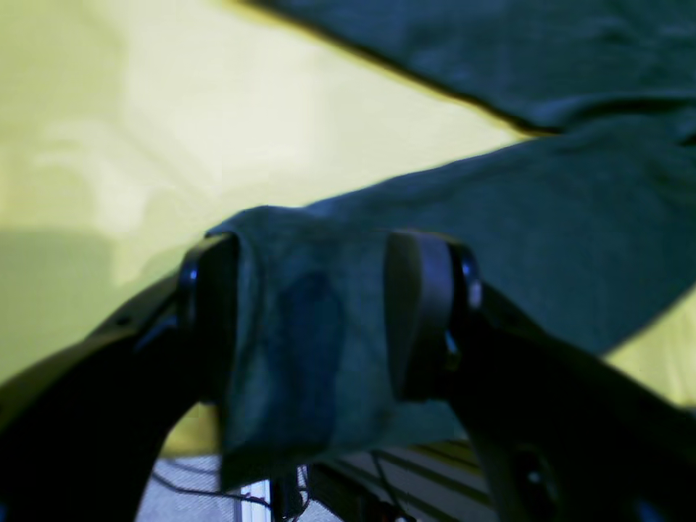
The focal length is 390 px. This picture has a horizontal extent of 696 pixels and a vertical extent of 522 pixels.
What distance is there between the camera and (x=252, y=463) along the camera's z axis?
0.423 feet

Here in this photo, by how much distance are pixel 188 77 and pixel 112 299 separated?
0.079m

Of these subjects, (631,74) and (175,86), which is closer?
(175,86)

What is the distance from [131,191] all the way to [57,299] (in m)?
0.039

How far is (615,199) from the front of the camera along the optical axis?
0.292 m

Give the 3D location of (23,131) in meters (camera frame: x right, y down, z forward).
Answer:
(-0.094, -0.037, 0.107)

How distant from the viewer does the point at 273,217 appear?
0.142 meters

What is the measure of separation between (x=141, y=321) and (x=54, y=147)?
0.248ft

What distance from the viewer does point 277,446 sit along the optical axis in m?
0.134

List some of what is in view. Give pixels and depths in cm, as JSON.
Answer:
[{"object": "cuff", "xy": [308, 341], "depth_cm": 14.4}]

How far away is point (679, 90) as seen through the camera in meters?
0.353

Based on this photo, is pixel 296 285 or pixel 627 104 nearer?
pixel 296 285

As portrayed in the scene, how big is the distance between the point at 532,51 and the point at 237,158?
0.702 ft

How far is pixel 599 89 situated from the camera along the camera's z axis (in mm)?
291

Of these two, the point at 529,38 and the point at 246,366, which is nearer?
the point at 246,366

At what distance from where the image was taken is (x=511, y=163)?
0.231m

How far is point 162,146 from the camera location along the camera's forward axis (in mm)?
127

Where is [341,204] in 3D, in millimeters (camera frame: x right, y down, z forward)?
(-3, -23, 159)
